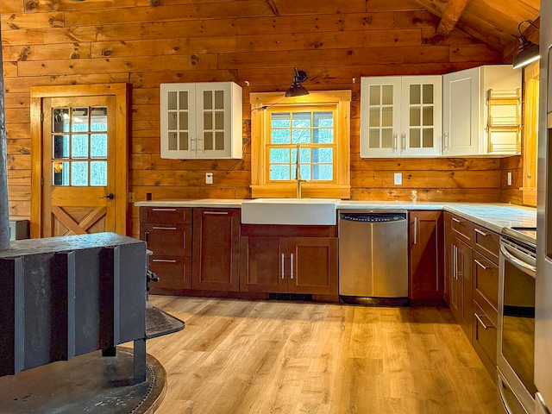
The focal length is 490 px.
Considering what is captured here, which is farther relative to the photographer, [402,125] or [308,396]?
[402,125]

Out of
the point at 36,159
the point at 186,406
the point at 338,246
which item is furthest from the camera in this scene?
the point at 36,159

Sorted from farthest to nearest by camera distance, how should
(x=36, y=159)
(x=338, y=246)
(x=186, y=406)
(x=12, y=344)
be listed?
(x=36, y=159), (x=338, y=246), (x=186, y=406), (x=12, y=344)

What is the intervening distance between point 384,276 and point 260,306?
108cm

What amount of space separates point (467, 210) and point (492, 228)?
102 cm

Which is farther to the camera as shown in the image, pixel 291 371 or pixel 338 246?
pixel 338 246

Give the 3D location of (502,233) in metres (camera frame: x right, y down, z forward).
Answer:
(1.05, 0.12, 2.30)

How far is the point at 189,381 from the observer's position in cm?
263

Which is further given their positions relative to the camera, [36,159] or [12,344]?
[36,159]

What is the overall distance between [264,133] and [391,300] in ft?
6.70

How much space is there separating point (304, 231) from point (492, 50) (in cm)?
242

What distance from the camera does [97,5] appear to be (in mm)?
5297

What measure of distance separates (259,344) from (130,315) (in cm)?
186

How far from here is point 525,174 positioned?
3930 millimetres

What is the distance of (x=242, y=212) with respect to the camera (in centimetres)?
434

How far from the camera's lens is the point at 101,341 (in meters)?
1.45

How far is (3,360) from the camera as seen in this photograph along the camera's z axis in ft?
4.15

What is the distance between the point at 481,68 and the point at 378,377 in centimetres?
273

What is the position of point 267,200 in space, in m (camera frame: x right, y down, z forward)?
(-0.08, -0.06, 4.68)

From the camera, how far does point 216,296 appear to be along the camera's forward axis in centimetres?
459

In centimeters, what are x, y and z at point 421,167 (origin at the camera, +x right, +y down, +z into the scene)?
(139, -38, 473)

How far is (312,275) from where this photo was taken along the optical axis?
4328mm

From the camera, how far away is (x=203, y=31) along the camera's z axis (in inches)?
200
